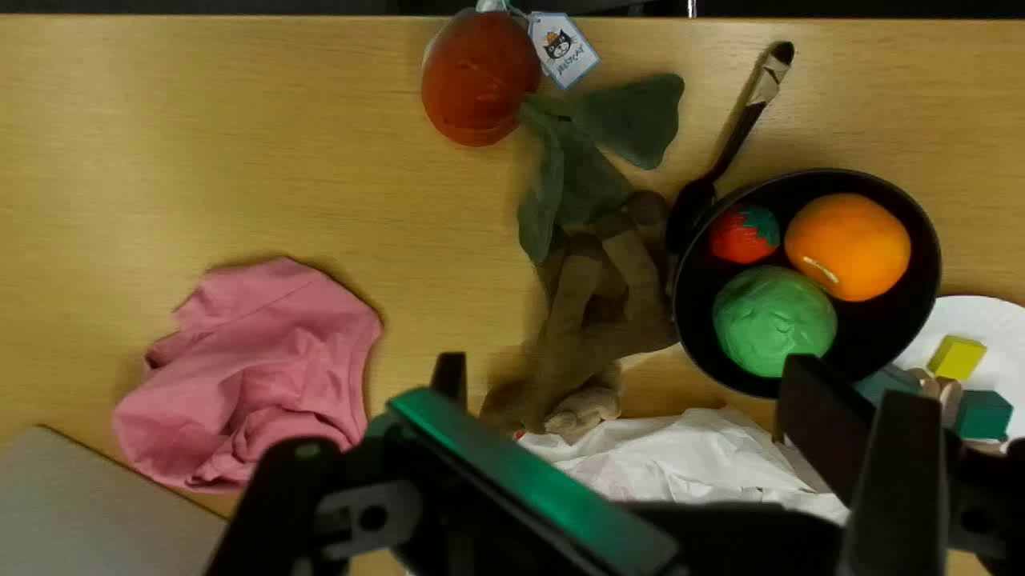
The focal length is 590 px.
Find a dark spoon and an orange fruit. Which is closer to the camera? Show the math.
Dark spoon: at (695, 198), depth ≈ 43.0 cm
Orange fruit: at (849, 241), depth ≈ 36.8 cm
Depths: 36.8 < 43.0
Answer: orange fruit
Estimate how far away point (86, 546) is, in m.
0.535
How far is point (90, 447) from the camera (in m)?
0.609
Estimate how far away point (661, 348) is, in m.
0.463
